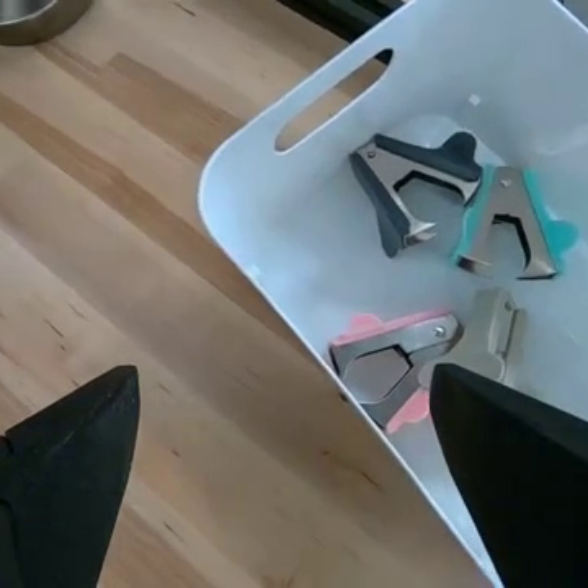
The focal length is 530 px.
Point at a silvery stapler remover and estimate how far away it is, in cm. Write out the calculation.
Location: (420, 335)
Edges: (357, 399), (445, 311)
Apparent span = √((445 - 357)² + (399 - 311)²) = 124 px
True span ≈ 5.2 cm
Depth = focal length · true span / apparent span = 530 · 5.2 / 124 = 22.2 cm
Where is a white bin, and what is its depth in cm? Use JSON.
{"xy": [503, 72], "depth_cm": 20.5}
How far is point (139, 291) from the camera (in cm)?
25.7
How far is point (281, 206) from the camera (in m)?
0.242
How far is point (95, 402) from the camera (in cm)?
8.6
